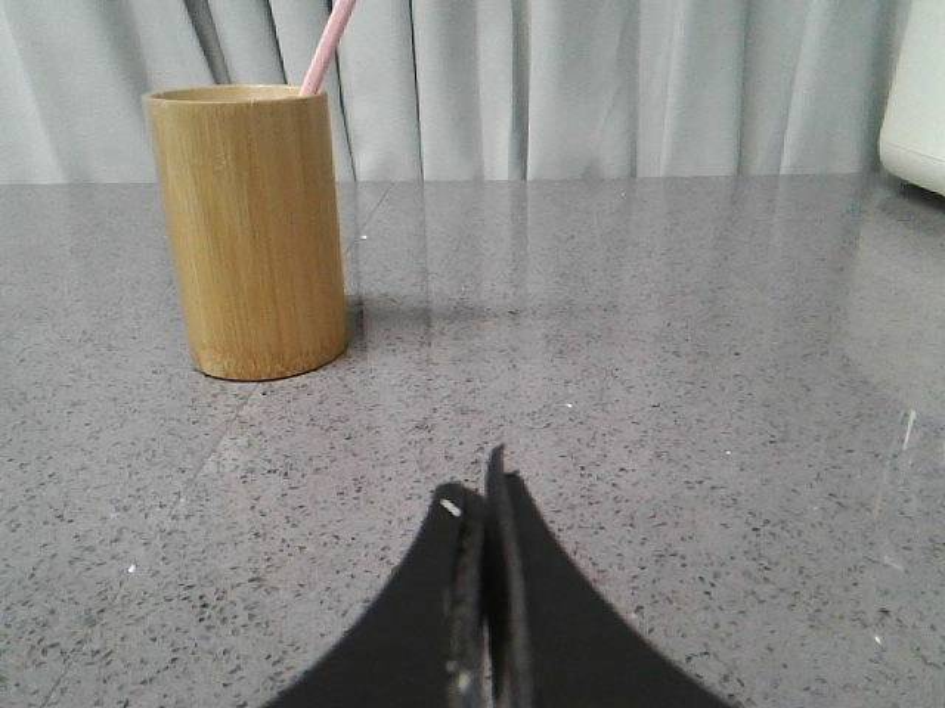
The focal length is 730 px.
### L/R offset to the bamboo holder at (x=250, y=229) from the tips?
That's 10.2 cm left.

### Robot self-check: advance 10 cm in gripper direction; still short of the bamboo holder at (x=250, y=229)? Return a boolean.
True

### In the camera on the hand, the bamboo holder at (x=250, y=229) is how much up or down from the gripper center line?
I'd say 0.2 cm up.

